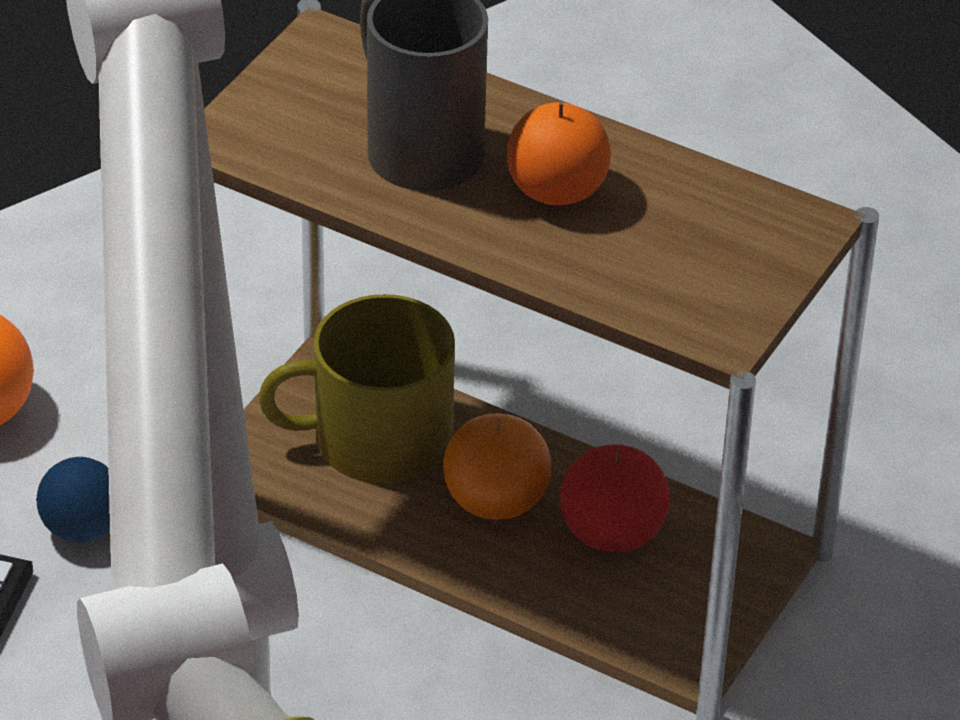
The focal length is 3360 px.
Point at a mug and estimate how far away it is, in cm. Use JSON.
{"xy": [376, 416], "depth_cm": 213.7}
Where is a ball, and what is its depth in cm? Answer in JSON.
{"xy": [75, 499], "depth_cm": 211.3}
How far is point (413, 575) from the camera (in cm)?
212.1
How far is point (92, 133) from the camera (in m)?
3.92
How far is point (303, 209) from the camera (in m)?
1.96
